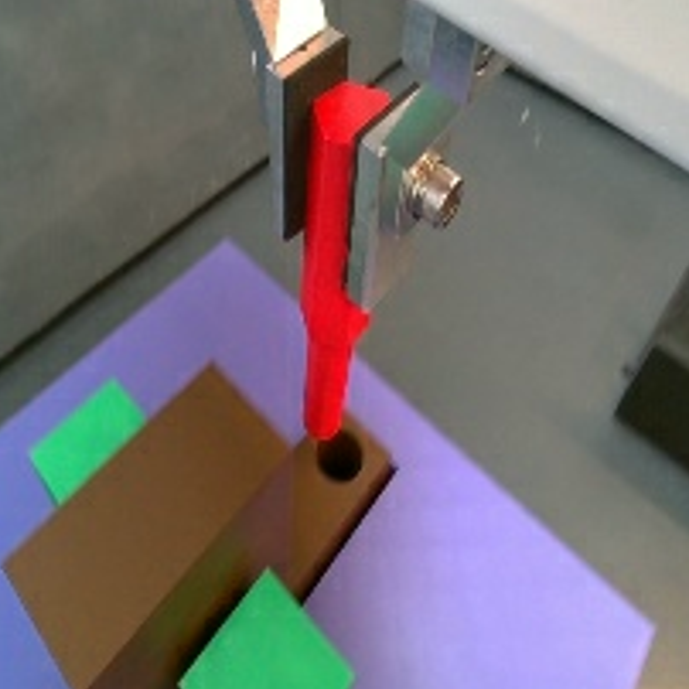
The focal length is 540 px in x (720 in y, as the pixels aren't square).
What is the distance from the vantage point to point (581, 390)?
12.82 inches

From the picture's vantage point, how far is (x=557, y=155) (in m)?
0.454

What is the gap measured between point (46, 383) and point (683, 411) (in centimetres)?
34.5

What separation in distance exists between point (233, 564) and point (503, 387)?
227 millimetres

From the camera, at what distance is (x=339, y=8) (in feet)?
1.507

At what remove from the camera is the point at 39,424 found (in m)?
0.216

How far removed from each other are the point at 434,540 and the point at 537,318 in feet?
0.603

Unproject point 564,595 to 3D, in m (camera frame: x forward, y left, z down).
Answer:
(0.201, -0.080, 0.069)

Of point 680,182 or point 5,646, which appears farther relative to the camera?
point 680,182

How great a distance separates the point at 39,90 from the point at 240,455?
276 millimetres

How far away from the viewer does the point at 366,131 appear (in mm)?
125

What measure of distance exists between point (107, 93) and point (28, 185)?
68mm

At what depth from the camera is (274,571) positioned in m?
0.154

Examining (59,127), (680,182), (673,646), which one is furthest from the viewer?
(680,182)

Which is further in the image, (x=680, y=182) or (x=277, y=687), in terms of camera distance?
(x=680, y=182)

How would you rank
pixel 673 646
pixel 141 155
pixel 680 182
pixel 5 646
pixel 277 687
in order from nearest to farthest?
pixel 277 687
pixel 5 646
pixel 673 646
pixel 141 155
pixel 680 182

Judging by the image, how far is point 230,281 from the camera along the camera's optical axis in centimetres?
26.9

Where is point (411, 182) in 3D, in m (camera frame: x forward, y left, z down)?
(0.109, -0.013, -0.024)

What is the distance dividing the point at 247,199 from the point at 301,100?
0.894ft

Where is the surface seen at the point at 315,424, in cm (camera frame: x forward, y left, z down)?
(17.8, 1.0, 2.0)

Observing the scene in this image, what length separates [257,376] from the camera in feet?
0.787

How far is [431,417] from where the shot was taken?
0.305m

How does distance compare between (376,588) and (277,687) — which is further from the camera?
(376,588)
